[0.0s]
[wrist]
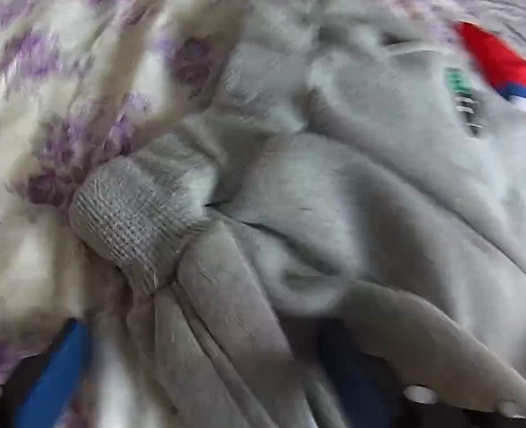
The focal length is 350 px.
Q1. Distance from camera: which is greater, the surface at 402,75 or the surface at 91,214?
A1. Farther: the surface at 402,75

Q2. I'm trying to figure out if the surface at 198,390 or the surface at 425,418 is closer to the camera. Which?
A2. The surface at 425,418 is closer.

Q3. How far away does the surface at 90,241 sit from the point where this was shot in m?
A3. That's 0.109 m.

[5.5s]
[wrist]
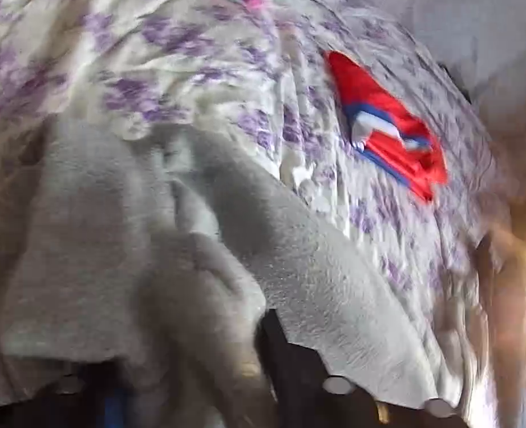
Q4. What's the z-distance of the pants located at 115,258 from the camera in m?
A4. 0.094 m, roughly.

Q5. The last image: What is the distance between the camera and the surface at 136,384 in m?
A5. Looks like 0.085 m.

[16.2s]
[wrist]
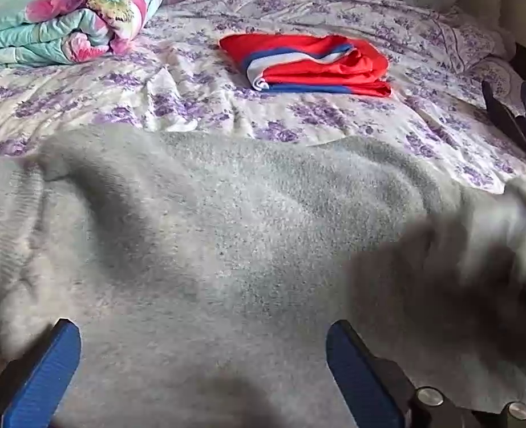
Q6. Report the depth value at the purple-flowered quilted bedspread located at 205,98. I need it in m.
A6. 0.375 m from the camera.

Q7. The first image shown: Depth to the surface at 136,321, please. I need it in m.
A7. About 0.102 m.

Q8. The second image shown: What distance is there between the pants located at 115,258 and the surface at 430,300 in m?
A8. I'd say 0.412 m.

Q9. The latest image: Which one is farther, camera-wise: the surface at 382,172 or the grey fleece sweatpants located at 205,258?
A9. the surface at 382,172

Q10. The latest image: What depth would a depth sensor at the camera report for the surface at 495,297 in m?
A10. 0.151 m.

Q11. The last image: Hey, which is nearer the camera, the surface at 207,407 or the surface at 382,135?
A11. Pretty sure it's the surface at 207,407.

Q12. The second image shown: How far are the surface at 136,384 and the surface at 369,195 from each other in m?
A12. Roughly 0.362 m in a straight line.

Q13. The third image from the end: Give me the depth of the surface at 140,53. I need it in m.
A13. 0.171 m, roughly.

